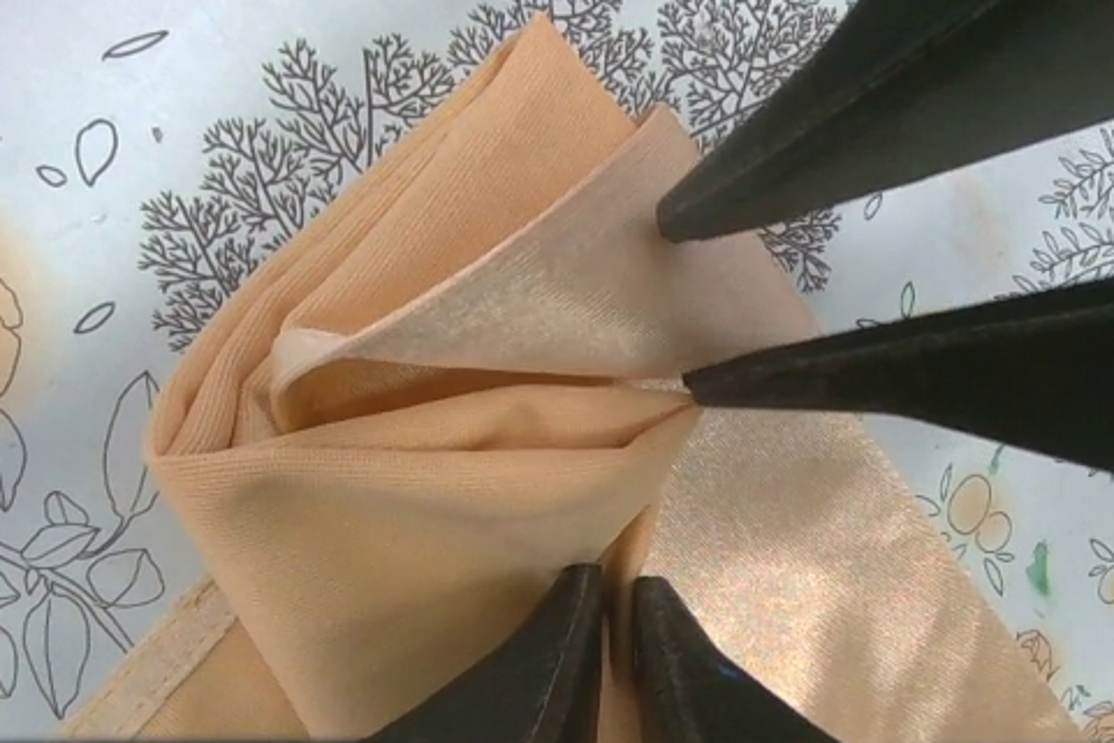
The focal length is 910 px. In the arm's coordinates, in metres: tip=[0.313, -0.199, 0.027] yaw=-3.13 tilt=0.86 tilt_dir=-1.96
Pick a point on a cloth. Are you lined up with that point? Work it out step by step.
Cloth: at (427, 413)
Where the gripper would land if lowered vertically: (615, 594)
Gap right in the image ~ -0.035 m
Gap up in the image ~ 0.030 m
Image right, in the arm's axes = (cos(yaw), sin(yaw)) = (cos(-3.13), sin(-3.13)) = (-1.000, -0.012)
Image up, in the arm's axes = (-sin(yaw), cos(yaw)) = (0.012, -1.000)
Move = gap right * image right + gap up * image up = -0.035 * (-1.000, -0.012) + 0.030 * (0.012, -1.000) = (0.035, -0.030) m
New position = tip + move = (0.313, -0.199) + (0.035, -0.030) = (0.348, -0.229) m
Length of the move = sqrt(0.035**2 + (-0.030)**2) = 0.046 m
Lined up (within 0.02 m)? 0.046 >= 0.02, so no
